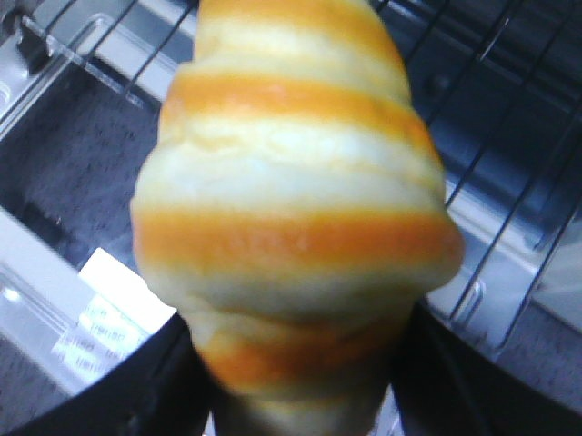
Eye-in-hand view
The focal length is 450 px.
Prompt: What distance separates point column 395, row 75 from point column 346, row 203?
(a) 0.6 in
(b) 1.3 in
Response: (b) 1.3 in

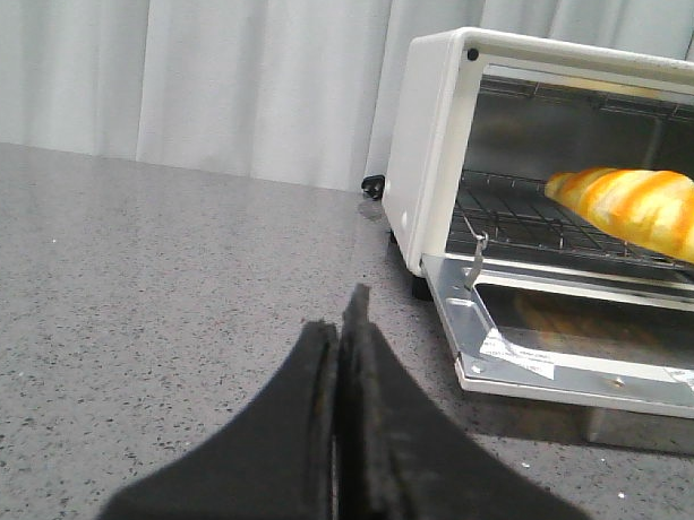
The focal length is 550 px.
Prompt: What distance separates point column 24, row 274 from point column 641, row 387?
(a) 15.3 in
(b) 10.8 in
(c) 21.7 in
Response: (a) 15.3 in

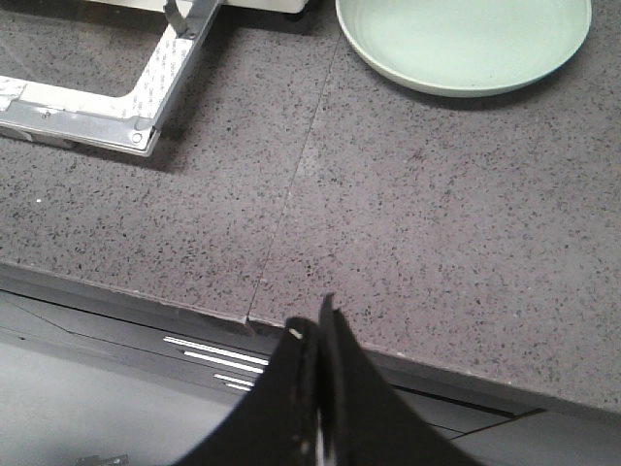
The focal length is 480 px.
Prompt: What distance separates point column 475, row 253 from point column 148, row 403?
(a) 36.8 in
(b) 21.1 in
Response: (a) 36.8 in

